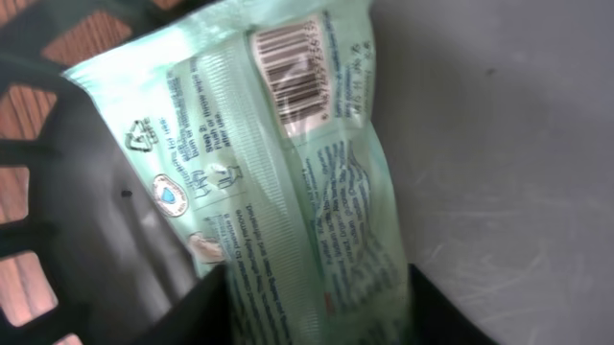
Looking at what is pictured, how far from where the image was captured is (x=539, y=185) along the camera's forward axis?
0.315ft

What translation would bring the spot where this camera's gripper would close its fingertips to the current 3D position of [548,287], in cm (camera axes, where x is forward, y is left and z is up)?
(0.4, -7.8, -0.3)

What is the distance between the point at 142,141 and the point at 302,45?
0.154 ft

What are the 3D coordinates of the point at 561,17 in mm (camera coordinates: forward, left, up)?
(90, -74, 46)

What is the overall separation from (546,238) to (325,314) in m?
0.076

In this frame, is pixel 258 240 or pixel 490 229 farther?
pixel 490 229

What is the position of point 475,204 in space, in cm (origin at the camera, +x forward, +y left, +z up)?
(10.1, -5.4, -1.0)

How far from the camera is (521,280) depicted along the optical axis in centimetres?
10.1

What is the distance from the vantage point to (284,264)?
0.075 m

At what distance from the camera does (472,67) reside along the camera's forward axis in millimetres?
95

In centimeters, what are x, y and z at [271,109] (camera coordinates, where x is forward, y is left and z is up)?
(7.5, 0.9, 1.5)

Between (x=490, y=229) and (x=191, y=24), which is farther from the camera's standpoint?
(x=490, y=229)

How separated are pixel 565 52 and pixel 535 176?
0.037 m

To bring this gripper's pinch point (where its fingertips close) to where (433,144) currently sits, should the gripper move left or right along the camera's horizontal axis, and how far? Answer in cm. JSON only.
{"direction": "right", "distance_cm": 4.1}

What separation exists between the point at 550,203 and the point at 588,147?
0.020 meters

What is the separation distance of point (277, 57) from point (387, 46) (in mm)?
43

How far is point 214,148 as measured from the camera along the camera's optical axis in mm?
75

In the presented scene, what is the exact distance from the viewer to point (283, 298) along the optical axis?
7.6cm

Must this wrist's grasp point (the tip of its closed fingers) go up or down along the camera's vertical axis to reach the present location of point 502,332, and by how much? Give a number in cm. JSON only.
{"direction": "down", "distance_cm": 1.9}

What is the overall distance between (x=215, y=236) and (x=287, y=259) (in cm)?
1.9

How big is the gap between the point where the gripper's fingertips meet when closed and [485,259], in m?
0.060

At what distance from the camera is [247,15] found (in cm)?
7.5

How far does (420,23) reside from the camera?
9.7 centimetres

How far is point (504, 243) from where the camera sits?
0.330 ft
